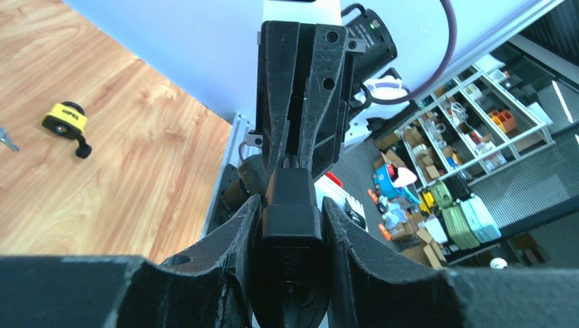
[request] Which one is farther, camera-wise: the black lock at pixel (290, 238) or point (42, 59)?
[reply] Point (42, 59).
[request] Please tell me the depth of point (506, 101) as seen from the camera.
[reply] Approximately 397.4 centimetres.
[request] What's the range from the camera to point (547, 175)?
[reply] Approximately 360.9 centimetres.
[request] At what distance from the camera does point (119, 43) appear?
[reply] Approximately 62.5 centimetres.
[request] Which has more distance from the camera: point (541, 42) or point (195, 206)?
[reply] Point (541, 42).
